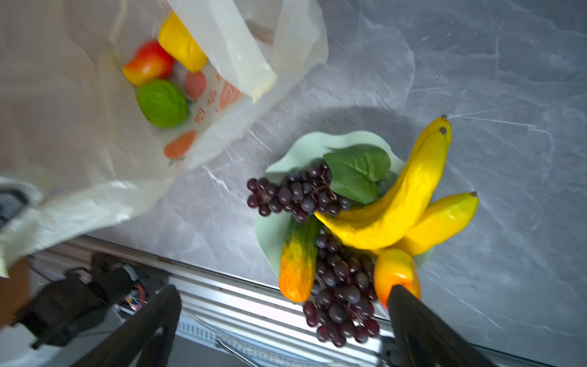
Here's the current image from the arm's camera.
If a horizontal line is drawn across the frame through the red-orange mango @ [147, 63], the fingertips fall below it.
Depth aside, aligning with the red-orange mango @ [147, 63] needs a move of 21.5 centimeters left and 9.2 centimeters up.
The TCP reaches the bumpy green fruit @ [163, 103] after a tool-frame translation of 18.9 centimeters left, 4.0 centimeters up and 27.9 centimeters forward.
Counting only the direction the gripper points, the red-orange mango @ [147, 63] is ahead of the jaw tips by 30.8 centimeters.
